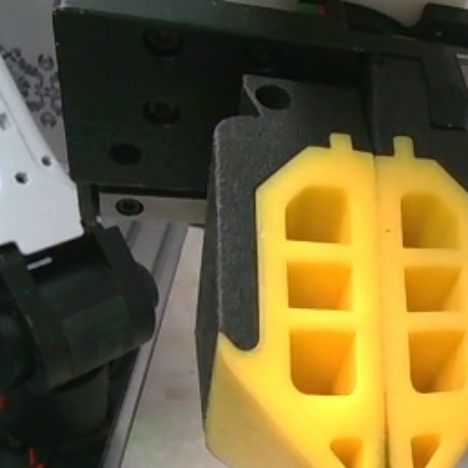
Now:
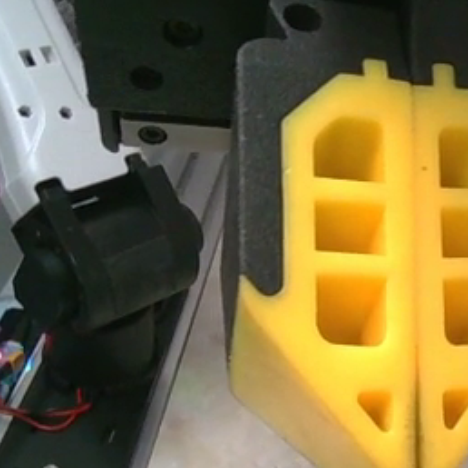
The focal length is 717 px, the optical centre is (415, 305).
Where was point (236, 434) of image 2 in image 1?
out of view
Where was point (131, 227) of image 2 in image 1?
[87, 287]
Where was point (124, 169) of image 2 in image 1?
[80, 232]
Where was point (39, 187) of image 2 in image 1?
out of view
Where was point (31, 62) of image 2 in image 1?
out of view
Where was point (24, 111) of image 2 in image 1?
out of view
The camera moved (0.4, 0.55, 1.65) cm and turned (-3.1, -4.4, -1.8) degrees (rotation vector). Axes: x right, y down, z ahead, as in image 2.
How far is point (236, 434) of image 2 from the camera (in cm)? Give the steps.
In image 1: out of view, so can't triangulate
Depth ≈ 45.3 cm
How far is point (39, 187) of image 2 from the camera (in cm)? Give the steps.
In image 1: out of view, so can't triangulate
Depth ≈ 34.0 cm
